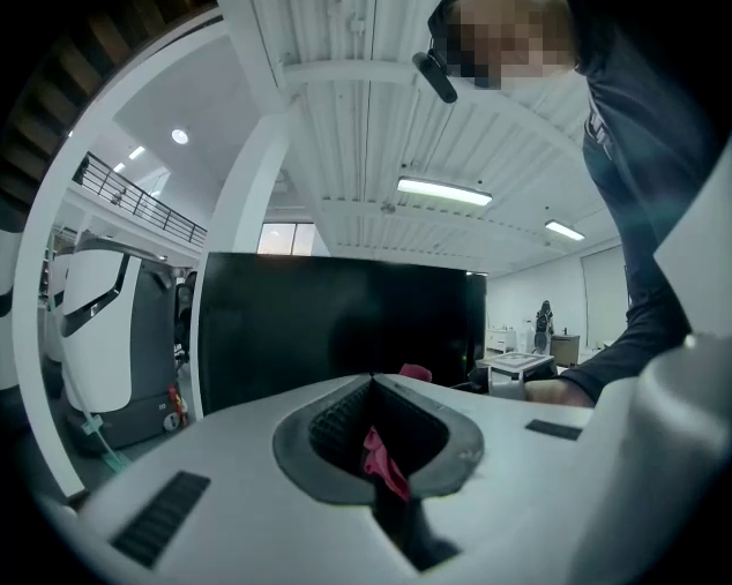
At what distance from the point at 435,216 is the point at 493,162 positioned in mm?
1323

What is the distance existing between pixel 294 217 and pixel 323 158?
5.66 meters

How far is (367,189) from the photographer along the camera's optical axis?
2383mm

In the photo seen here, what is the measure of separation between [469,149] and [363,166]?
1.30 m

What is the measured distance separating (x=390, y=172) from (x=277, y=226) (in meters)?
6.70

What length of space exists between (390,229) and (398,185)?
1.78 m

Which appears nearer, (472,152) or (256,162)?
(256,162)

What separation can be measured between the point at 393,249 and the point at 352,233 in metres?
1.26

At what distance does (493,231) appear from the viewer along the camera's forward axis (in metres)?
2.86

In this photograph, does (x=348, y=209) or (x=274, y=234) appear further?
(x=274, y=234)

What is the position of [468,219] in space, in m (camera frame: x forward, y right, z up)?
(2.785, 1.883, 1.341)

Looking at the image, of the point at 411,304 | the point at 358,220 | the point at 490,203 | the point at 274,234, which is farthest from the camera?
the point at 274,234

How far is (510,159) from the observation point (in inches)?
53.93

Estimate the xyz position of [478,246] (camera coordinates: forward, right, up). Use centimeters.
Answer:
(378.2, 279.1, 114.1)

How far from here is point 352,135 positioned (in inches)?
58.20

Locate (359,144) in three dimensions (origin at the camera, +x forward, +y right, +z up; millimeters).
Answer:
(1595, -78, 1662)

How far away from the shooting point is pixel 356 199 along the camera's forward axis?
8.661 ft

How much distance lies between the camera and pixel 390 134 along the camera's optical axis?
142.6 cm

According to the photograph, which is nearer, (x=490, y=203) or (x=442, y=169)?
(x=442, y=169)

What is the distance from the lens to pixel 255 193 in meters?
0.91

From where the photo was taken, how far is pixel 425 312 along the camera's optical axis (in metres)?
0.21

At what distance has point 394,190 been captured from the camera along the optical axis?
236.4 centimetres

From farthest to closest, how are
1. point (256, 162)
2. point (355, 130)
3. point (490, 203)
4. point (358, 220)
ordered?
1. point (358, 220)
2. point (490, 203)
3. point (355, 130)
4. point (256, 162)
